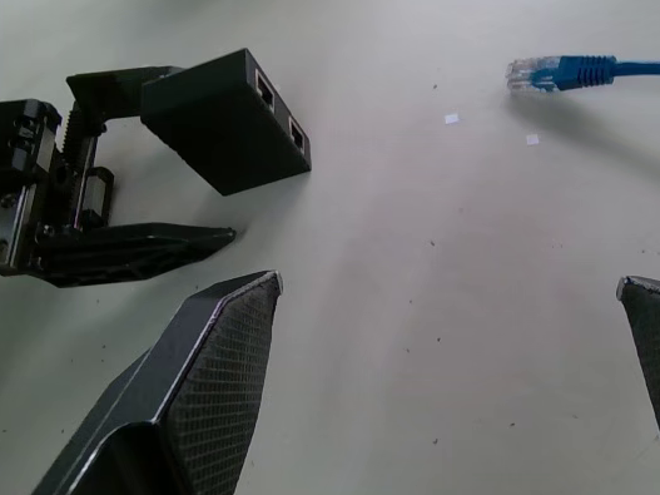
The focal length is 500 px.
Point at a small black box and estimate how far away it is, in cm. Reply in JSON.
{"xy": [218, 110], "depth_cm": 17.9}
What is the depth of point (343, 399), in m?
0.16
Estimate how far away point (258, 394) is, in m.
0.09
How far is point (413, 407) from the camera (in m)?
0.16
